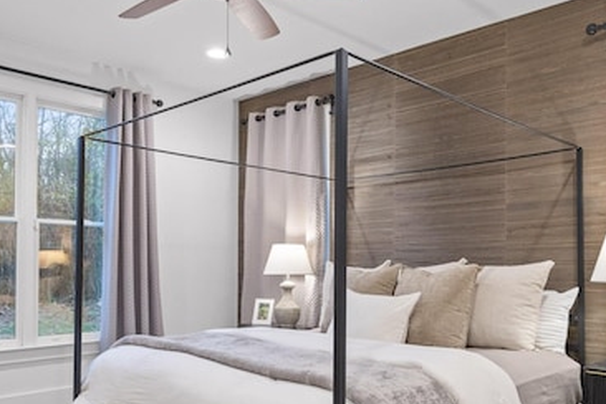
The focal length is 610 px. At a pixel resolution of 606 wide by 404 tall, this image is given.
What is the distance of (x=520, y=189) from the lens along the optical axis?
3.59m

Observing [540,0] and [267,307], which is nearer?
[540,0]

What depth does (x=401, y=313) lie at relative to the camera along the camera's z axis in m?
3.14

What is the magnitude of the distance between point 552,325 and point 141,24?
10.0 ft

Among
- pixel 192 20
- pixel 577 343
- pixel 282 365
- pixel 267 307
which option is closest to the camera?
pixel 282 365

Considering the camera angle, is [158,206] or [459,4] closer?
[459,4]

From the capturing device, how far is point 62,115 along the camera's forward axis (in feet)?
15.6

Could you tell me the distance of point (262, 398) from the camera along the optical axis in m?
2.07

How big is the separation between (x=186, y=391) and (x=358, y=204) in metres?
2.44

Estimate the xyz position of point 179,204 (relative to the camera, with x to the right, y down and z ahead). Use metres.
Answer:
(-1.02, 0.03, 5.20)

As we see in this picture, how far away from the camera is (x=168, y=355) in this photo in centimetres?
274

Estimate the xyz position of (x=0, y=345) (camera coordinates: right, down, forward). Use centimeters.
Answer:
(-207, 99, 427)

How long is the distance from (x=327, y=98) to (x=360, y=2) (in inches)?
46.4

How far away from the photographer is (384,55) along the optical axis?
4419mm

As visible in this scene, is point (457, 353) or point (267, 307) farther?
point (267, 307)

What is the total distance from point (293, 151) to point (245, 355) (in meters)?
2.60

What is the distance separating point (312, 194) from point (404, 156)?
83 centimetres

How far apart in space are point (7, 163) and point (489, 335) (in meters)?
3.45

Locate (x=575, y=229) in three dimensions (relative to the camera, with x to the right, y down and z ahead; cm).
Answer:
(152, 15, 332)

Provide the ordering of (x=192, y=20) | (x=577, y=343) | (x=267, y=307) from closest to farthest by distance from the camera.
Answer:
1. (x=577, y=343)
2. (x=192, y=20)
3. (x=267, y=307)

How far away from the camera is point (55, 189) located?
466cm

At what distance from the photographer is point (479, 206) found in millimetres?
3768

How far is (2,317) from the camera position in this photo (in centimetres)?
434
